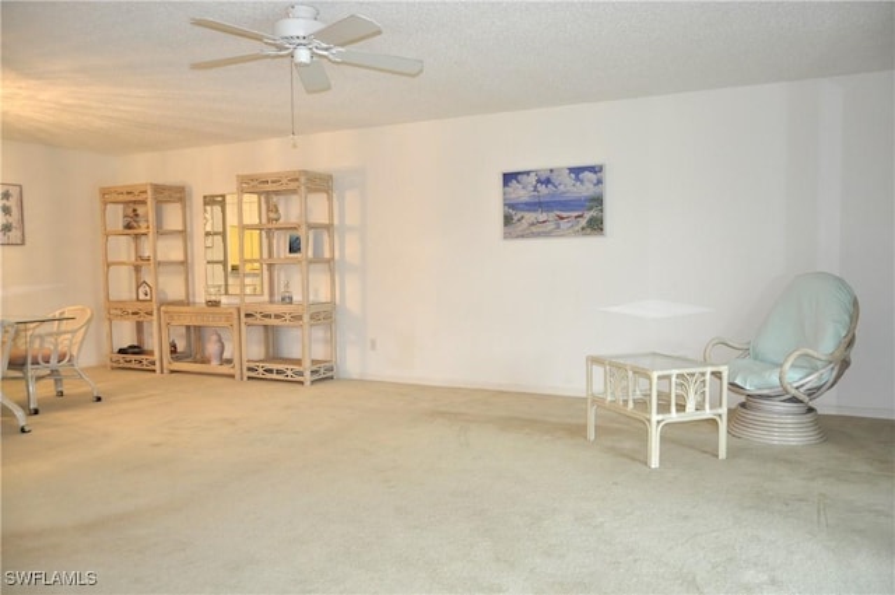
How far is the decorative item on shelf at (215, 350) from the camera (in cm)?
685.9
